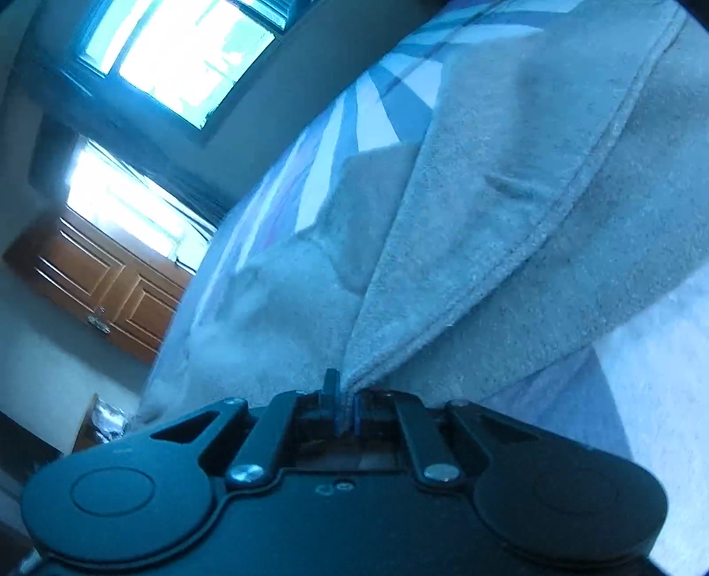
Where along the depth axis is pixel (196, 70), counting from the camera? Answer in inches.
62.4 in.
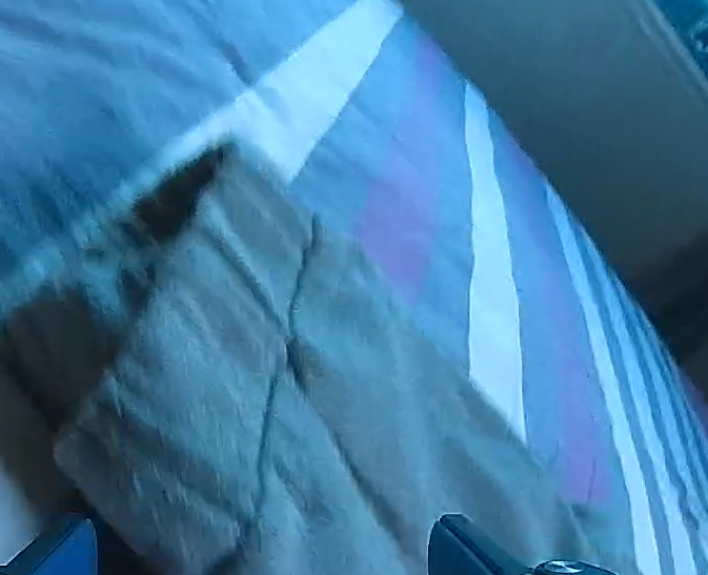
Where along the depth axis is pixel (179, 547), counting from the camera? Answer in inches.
6.9 in.
